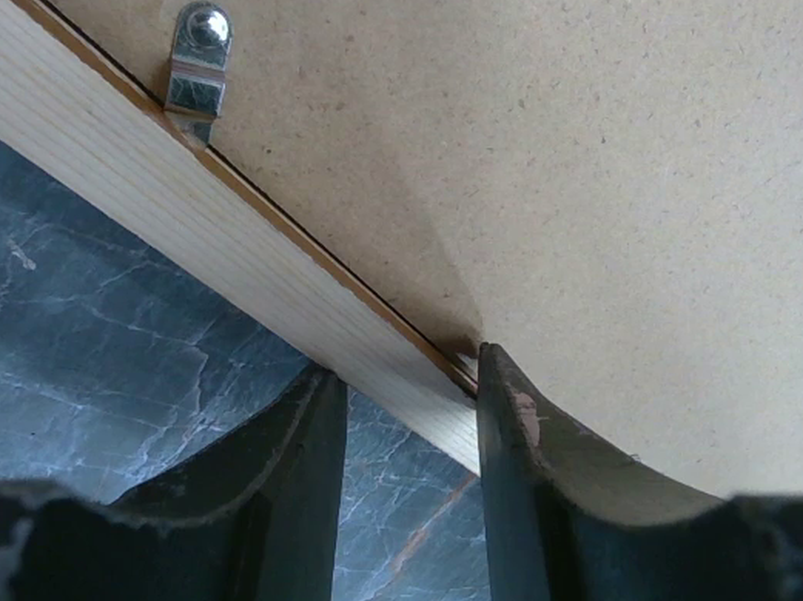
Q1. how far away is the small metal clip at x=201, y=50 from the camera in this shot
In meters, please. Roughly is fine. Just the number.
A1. 0.10

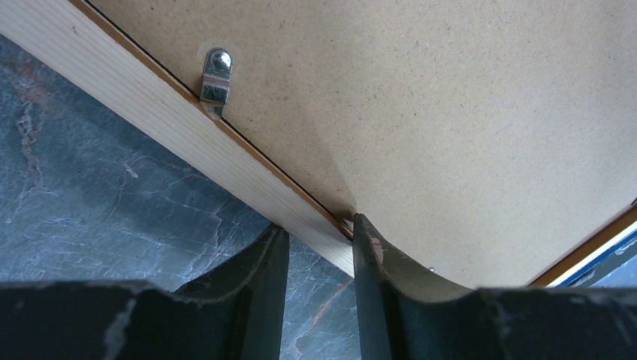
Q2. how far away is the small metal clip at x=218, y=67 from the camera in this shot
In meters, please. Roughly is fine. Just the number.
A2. 0.10

